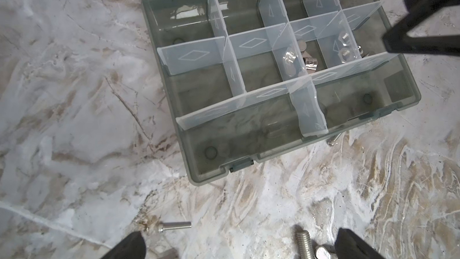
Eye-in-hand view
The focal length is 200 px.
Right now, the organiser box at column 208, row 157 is 15 centimeters from the gripper tips.
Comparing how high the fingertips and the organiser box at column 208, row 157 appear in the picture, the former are lower.
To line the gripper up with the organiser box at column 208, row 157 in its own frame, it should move 4 centimeters to the left and 5 centimeters down.
